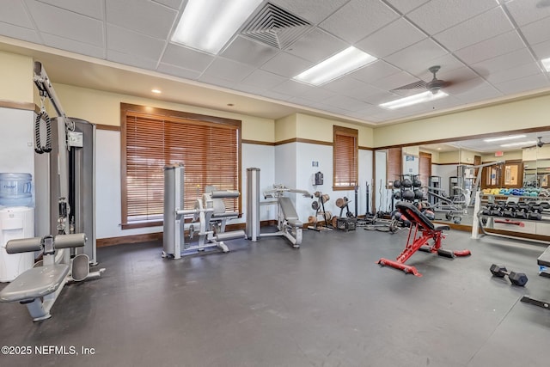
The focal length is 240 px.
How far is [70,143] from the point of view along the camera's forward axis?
10.0 feet

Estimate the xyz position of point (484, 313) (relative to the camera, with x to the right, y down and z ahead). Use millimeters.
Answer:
(2010, 1247, 2324)

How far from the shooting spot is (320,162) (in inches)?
265

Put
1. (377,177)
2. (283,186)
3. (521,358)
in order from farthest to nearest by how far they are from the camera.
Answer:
(377,177) → (283,186) → (521,358)

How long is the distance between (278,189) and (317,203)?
3.99 feet

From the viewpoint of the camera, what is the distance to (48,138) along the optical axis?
237 cm

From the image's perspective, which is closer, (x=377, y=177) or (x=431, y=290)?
(x=431, y=290)

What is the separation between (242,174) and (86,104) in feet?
11.4

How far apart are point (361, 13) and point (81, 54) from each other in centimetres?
378

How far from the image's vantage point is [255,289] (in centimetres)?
286

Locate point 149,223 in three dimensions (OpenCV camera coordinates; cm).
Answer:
(-265, 83, 509)

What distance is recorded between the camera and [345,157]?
7.44 meters

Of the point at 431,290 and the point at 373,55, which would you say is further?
the point at 373,55

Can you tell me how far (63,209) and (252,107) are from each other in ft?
13.7

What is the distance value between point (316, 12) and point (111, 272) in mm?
4182

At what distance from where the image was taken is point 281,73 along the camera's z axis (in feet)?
13.5

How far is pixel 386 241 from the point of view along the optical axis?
509 centimetres

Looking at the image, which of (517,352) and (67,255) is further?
(67,255)

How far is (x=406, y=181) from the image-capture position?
19.5ft

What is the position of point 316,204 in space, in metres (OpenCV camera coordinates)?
(1.07, 0.55, 6.21)

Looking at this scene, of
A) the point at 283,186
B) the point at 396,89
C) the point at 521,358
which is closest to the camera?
the point at 521,358

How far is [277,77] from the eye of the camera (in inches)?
169

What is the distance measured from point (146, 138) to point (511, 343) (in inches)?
238
